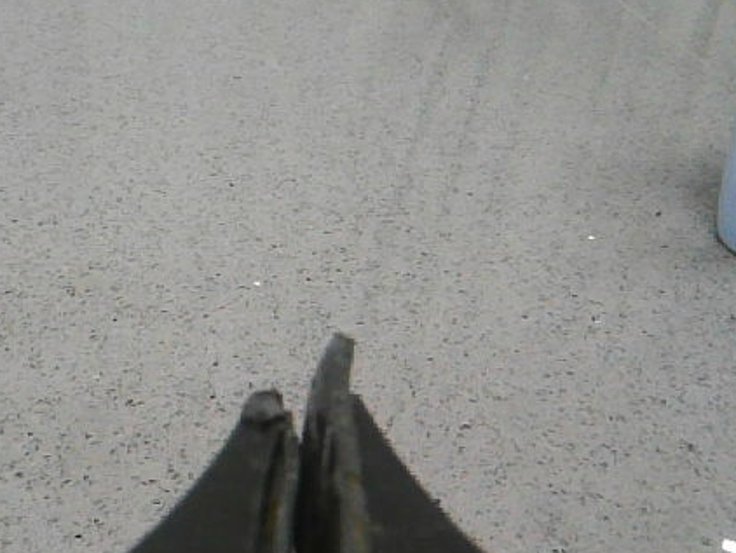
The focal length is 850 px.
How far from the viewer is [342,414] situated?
0.109m

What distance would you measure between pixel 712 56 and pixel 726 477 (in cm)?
47.9

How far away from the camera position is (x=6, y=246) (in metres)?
0.428

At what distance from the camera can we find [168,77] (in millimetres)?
610

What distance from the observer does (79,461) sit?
0.322 m

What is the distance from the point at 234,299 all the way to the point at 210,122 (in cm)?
19.2

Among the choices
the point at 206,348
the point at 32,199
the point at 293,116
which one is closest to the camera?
the point at 206,348

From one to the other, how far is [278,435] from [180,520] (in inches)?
0.95

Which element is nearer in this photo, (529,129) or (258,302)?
(258,302)

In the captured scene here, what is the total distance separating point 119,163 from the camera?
50.6cm

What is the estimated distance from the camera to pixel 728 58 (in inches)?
28.51

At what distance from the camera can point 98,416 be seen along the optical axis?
34.2 centimetres

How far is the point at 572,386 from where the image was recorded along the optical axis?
0.383m

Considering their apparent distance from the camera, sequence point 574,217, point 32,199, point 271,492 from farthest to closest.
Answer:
1. point 574,217
2. point 32,199
3. point 271,492

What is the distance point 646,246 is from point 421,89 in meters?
0.222

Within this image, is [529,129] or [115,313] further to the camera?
[529,129]

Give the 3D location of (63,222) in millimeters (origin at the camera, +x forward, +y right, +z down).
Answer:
(450, -163, -29)

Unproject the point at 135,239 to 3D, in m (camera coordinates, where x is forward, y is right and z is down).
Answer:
(0.442, -0.122, -0.019)

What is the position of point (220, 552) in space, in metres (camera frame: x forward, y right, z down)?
(0.077, -0.013, 0.025)

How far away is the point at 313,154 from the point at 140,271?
15.8cm

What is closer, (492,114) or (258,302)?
(258,302)

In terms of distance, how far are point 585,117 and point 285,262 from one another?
28.0 centimetres

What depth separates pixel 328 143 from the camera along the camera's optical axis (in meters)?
0.549
